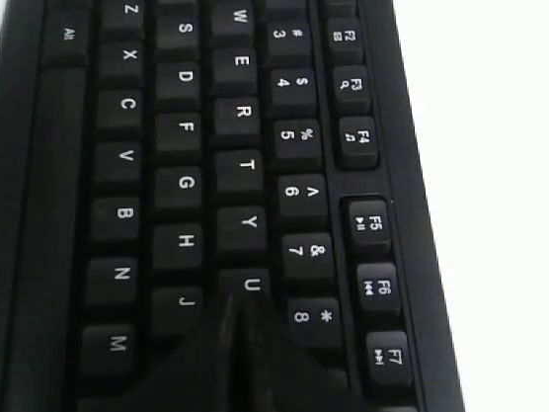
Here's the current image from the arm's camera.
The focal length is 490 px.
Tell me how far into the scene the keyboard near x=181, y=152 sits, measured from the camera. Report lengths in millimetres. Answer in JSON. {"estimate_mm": 155}
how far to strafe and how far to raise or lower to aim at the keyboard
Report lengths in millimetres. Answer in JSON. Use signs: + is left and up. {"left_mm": 17, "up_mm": 39}
